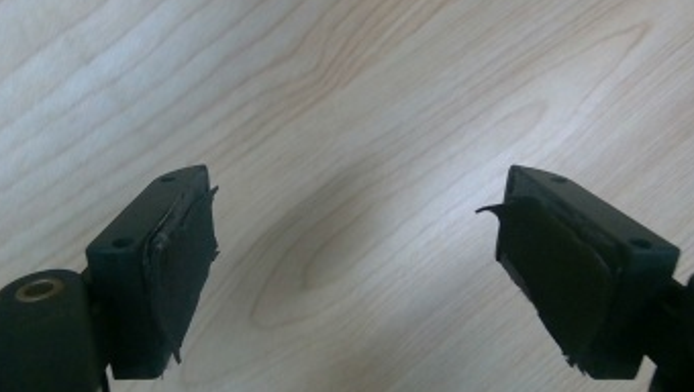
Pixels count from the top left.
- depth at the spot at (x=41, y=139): 13.5 cm
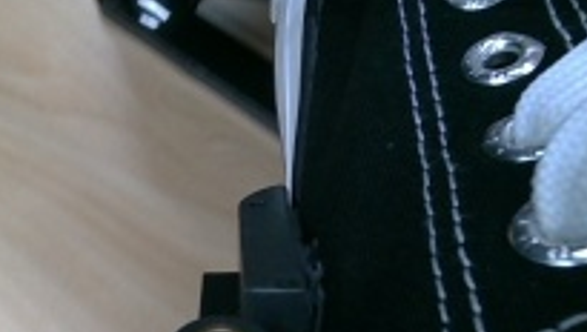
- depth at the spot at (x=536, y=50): 9.1 cm
